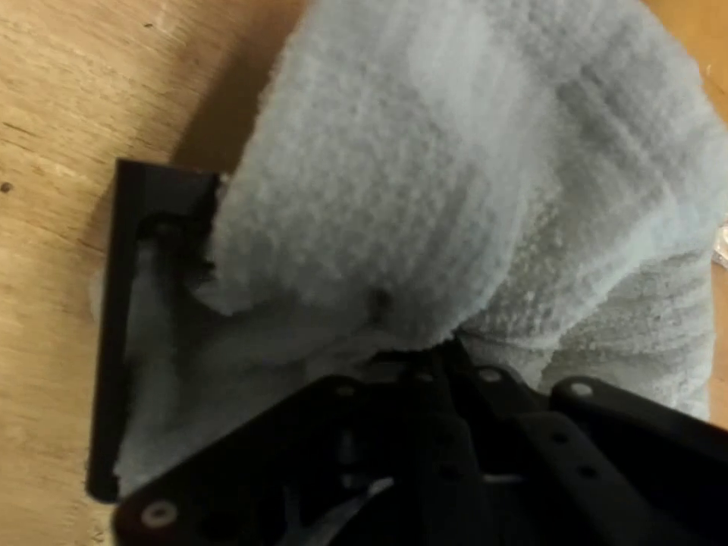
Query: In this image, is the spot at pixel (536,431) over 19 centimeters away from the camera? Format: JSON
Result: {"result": false}
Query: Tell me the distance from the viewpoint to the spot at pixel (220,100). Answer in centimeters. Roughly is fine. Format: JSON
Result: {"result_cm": 24}
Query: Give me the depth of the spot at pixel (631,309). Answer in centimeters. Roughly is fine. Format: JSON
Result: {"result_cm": 16}
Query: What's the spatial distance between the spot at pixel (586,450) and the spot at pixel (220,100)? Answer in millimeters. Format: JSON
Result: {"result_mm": 206}
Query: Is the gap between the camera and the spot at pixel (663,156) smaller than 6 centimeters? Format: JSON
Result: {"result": false}
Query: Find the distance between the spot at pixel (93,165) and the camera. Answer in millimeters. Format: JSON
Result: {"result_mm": 227}
